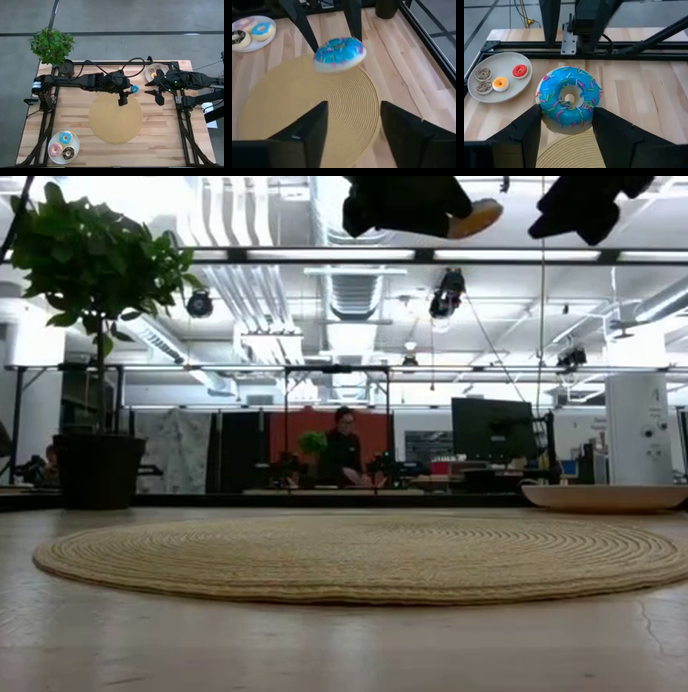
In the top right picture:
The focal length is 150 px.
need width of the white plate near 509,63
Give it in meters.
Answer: 0.198 m
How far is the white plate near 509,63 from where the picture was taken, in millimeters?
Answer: 508 mm
